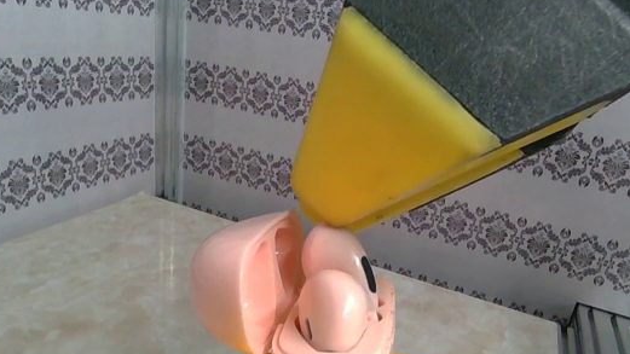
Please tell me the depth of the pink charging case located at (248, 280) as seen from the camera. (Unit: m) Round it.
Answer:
The pink charging case located at (248, 280) appears at a camera distance of 0.08 m.
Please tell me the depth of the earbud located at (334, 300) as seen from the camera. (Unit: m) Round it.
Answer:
The earbud located at (334, 300) appears at a camera distance of 0.08 m.
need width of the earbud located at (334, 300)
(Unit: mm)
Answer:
The earbud located at (334, 300) is approximately 11 mm in width.
